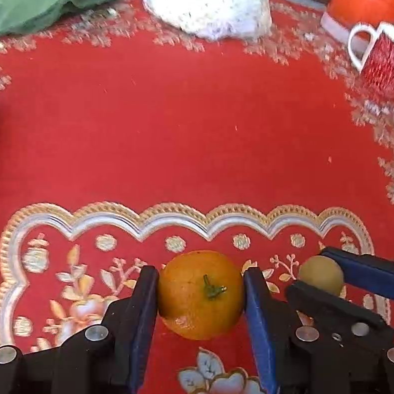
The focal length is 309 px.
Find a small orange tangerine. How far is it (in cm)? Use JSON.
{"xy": [201, 295], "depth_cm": 10.2}
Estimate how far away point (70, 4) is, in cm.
29.8
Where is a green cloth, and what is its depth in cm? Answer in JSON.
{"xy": [29, 7], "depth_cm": 29.1}
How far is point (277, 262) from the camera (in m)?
0.204
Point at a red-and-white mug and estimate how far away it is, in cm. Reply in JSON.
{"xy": [391, 60], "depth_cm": 31.3}
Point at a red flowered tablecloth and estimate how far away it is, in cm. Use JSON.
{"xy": [154, 117], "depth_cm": 25.2}
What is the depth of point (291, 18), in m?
0.432
